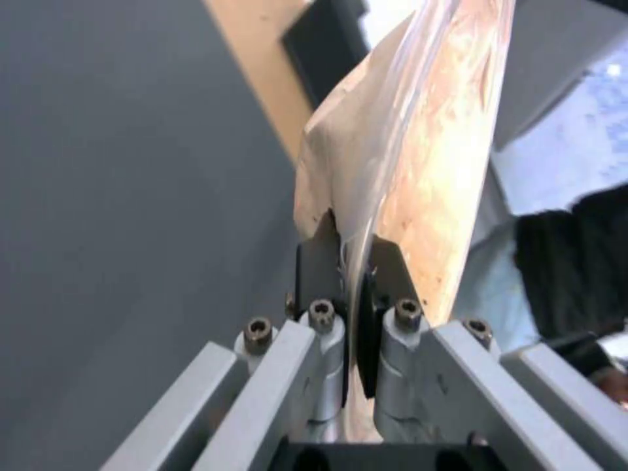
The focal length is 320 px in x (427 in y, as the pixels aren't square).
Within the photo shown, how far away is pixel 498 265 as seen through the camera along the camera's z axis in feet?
3.497

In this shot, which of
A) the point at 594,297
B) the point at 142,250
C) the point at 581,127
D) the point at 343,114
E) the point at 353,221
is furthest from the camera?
the point at 581,127

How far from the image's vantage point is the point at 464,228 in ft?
0.579

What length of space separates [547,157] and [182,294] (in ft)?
8.670

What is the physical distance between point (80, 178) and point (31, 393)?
0.310ft

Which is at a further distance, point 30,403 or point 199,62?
point 199,62

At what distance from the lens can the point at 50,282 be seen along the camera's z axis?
168mm

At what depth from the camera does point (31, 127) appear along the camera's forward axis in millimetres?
181

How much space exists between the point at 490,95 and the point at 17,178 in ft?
0.852

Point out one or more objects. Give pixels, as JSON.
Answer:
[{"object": "thin bowl wall", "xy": [405, 144]}]

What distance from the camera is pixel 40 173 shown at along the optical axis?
17.8cm

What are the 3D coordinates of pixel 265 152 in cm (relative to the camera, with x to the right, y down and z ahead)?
(-5.0, -6.8, 34.2)

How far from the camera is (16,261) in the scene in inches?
6.29

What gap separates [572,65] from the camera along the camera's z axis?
4.079ft

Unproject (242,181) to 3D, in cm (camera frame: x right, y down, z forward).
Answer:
(-6.7, -4.0, 30.3)

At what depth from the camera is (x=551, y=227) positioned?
1.026 metres

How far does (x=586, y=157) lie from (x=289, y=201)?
2.532 metres

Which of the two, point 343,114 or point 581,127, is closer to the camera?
point 343,114
